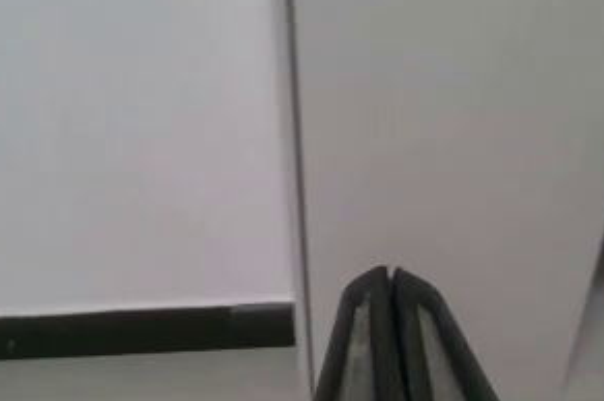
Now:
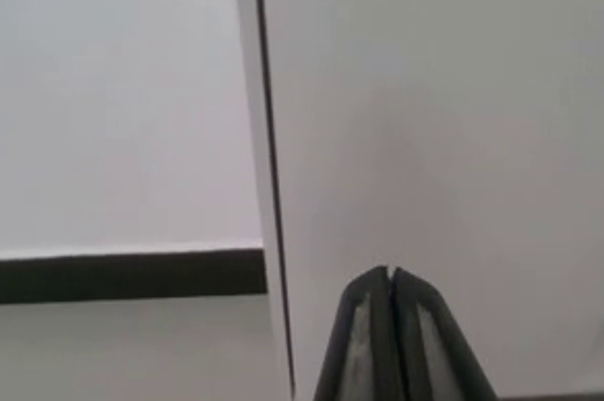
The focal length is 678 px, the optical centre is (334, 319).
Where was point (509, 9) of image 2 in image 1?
[483, 71]
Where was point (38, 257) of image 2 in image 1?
[86, 312]
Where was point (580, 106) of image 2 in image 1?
[542, 144]
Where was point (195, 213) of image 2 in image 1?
[226, 271]
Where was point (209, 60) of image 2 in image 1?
[244, 139]
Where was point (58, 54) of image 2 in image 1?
[120, 135]
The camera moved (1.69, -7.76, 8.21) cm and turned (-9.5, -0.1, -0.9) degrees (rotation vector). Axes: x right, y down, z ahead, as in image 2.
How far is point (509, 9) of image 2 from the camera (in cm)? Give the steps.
Same point in image 1: (483, 71)
Lens distortion: small
Corrected for the turn = (483, 71) rotated by (9.5, 0.1, 0.9) degrees = (501, -63)
Shift in y = -63 - 9 = -72 px
Pixels from centre = -63 - 319 = -382 px
Depth = (focal length · move down - pixels from centre · move ahead) / shift = (678 · (-7.76) - (-382) · 8.21) / (-72) = (-5261.28 - (-3136.22)) / (-72) = -2125.06 / (-72) = 29.5 cm
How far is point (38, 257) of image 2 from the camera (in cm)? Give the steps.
Same point in image 1: (86, 312)
Lens distortion: small
Corrected for the turn = (86, 312) rotated by (9.5, 0.1, 0.9) degrees = (84, 194)
Shift in y = 194 - 257 = -63 px
Pixels from centre = 194 - 319 = -125 px
Depth = (focal length · move down - pixels from centre · move ahead) / shift = (678 · (-7.76) - (-125) · 8.21) / (-63) = (-5261.28 - (-1026.25)) / (-63) = -4235.03 / (-63) = 67.2 cm
